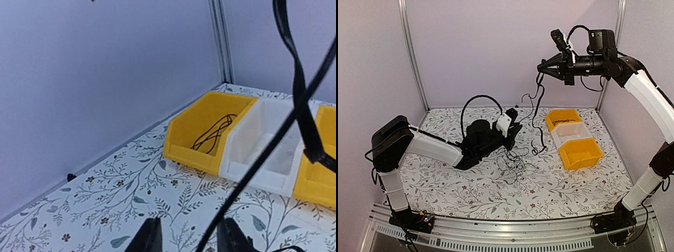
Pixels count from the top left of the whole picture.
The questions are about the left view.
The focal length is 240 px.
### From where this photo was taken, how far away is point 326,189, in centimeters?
That's 26.5 cm.

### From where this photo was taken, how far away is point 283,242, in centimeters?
That's 26.7 cm.

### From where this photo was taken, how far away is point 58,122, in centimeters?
That's 48.2 cm.

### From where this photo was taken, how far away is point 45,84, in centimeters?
That's 44.2 cm.

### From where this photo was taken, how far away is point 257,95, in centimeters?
That's 62.6 cm.

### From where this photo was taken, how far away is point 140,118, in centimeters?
That's 61.7 cm.

